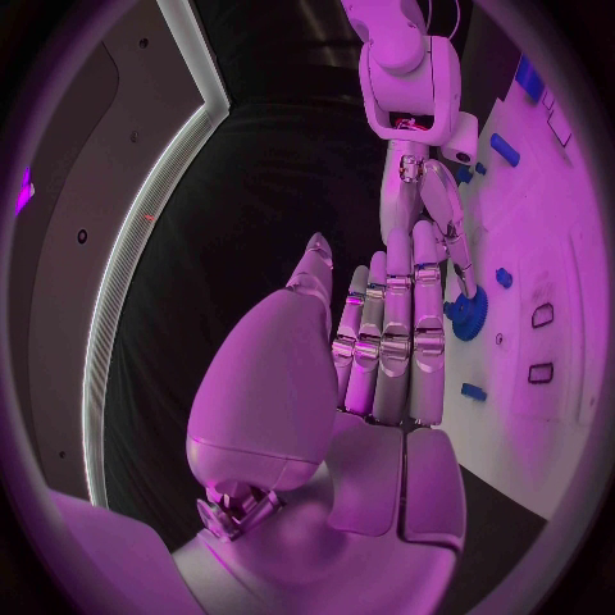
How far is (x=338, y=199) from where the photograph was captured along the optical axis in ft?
2.156

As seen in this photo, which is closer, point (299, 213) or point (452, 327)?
point (452, 327)

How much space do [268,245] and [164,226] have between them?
2.722 feet

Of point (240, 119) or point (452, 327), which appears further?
point (240, 119)

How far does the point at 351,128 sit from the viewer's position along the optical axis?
744 mm

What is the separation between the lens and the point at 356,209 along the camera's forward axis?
0.636m

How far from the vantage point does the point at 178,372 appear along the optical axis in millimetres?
608

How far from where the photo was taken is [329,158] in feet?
2.345

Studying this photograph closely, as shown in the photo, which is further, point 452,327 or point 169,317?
point 169,317

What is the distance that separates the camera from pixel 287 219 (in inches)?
26.36

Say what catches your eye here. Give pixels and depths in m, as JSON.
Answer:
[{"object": "gear", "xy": [467, 311], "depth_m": 0.162}]

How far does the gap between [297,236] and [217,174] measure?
2.226 feet

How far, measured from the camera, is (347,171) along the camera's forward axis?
68.4cm

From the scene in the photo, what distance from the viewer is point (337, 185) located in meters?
0.674

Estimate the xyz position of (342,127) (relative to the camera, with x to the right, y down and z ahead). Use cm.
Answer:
(17.5, -79.1, 75.5)

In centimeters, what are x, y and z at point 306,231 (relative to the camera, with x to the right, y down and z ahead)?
(-1.5, -23.4, 64.5)

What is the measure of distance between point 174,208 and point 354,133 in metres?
1.141

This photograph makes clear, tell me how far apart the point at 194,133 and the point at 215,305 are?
1.278 m
